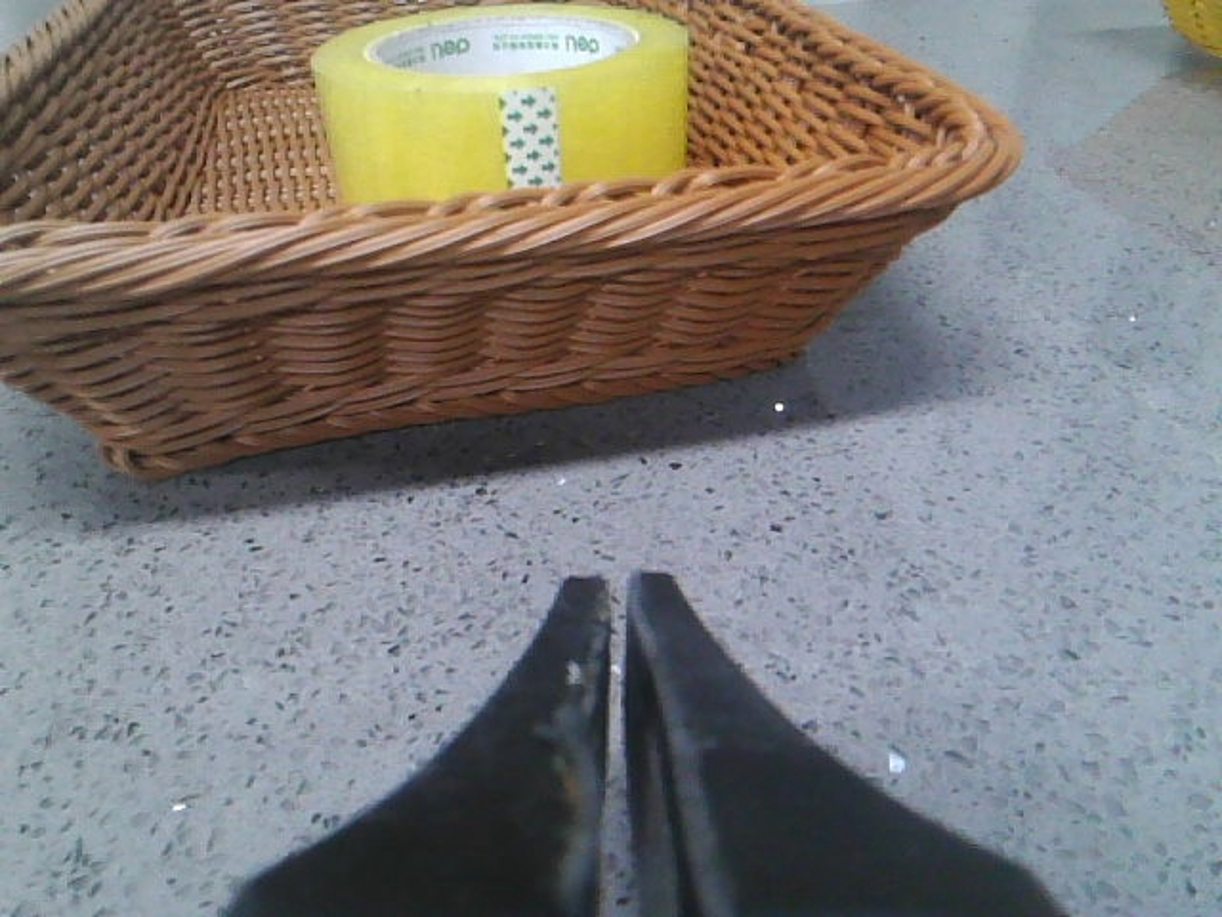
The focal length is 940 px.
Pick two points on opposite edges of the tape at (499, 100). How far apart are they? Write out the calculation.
True size ≈ 10.4 cm
Edges: (322, 117), (685, 78)
Size in pixels = √((685 - 322)² + (117 - 78)²) = 365 px
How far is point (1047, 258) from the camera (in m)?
0.308
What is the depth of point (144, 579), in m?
0.192
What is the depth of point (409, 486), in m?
0.215
